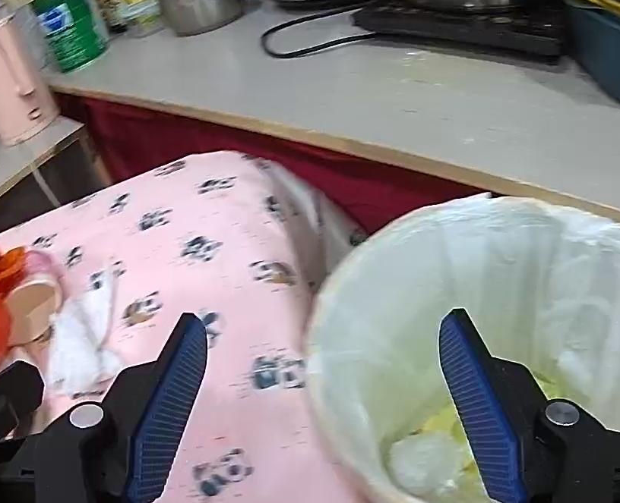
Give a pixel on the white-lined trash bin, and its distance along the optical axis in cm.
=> [510, 273], 37cm
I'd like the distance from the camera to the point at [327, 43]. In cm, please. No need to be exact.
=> 59cm
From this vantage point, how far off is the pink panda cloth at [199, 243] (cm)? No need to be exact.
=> 40cm
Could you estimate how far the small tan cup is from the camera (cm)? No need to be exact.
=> 36cm
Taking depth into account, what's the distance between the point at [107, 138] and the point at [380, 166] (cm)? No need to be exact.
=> 71cm
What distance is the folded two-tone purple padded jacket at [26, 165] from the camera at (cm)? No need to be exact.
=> I don't see the folded two-tone purple padded jacket anywhere in the frame.
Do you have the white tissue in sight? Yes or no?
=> yes
